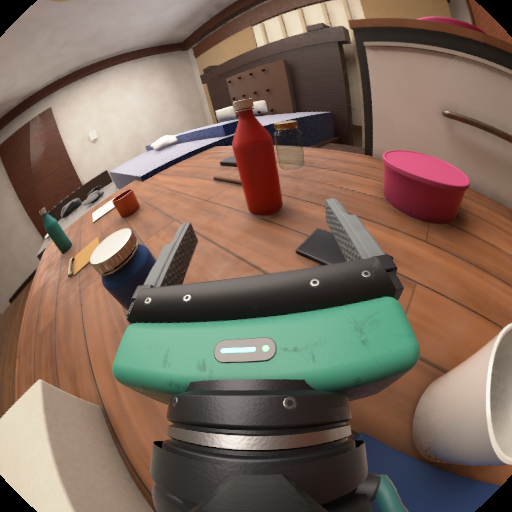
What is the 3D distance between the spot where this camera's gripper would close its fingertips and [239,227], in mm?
185

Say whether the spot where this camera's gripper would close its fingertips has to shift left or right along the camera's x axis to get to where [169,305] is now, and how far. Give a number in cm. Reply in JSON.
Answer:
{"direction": "left", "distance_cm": 3.7}

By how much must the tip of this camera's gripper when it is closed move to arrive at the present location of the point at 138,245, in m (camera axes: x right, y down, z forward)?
(-0.129, 0.018, 0.032)

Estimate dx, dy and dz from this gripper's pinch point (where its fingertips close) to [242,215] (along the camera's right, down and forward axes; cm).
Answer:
(-2.7, -4.6, 20.9)

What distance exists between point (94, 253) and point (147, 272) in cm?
6.7

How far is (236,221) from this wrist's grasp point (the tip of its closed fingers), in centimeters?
20.4

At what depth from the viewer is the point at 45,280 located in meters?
0.395

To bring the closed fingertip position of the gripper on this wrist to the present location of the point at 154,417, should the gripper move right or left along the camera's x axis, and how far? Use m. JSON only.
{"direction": "left", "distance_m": 0.101}

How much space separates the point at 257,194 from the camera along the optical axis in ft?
1.059

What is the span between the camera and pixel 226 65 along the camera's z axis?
2023 millimetres

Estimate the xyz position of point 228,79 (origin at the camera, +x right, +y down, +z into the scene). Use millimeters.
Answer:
(-396, -2539, 2123)

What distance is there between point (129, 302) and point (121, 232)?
2.99 inches

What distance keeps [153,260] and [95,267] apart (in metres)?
0.066

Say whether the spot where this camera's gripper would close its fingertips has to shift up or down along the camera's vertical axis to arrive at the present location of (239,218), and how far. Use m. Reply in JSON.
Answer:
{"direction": "up", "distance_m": 0.039}

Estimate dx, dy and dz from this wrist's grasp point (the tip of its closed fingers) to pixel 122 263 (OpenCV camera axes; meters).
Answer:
(-0.130, 0.036, 0.004)

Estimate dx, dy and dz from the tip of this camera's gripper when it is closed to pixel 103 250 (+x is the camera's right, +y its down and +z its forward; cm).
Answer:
(-15.8, 2.3, 0.5)

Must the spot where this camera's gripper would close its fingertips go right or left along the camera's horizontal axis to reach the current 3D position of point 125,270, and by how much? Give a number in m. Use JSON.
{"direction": "left", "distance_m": 0.129}

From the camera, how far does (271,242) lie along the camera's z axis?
0.297m

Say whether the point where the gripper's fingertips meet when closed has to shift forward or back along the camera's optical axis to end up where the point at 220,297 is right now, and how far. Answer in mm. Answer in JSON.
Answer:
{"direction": "back", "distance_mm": 87}

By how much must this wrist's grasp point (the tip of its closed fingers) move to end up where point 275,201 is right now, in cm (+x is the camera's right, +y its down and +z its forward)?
(3.2, -6.4, 17.6)
